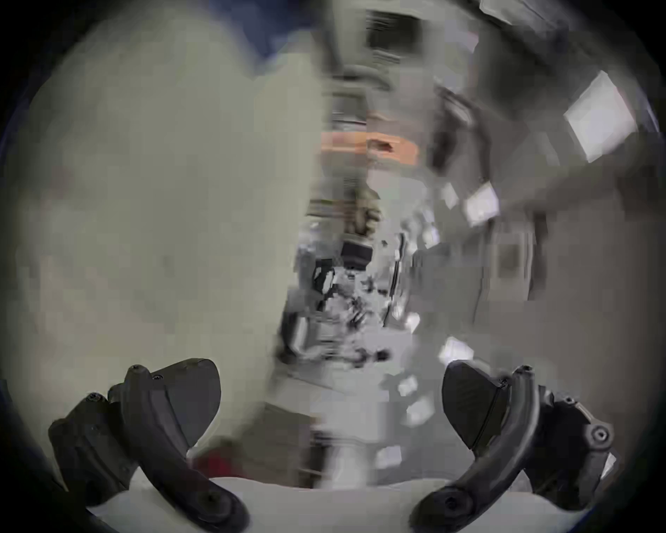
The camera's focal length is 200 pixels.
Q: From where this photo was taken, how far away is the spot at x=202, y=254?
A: Maybe 35.7 cm.
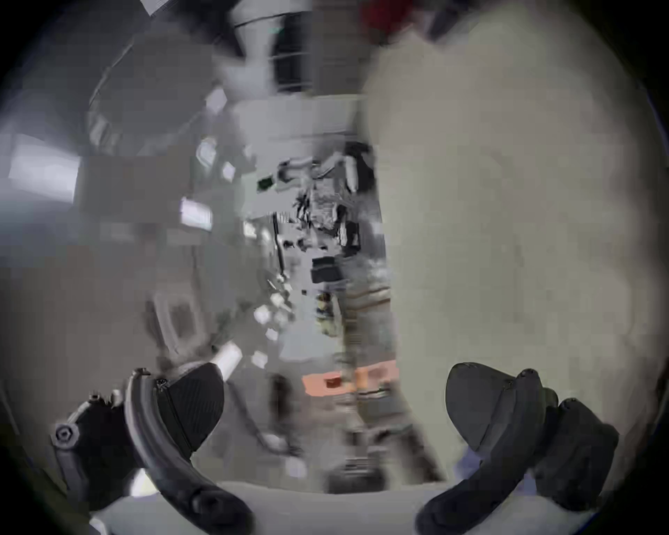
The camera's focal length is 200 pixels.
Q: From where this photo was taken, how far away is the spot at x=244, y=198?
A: Maybe 559.6 cm.
